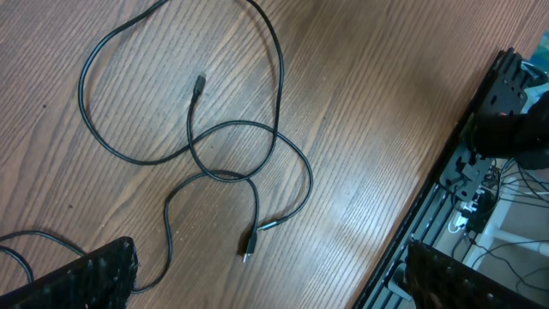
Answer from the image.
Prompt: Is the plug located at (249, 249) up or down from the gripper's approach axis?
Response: Down

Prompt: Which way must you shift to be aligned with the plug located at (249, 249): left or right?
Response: Left

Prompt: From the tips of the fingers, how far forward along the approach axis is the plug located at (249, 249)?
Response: Approx. 20.7cm

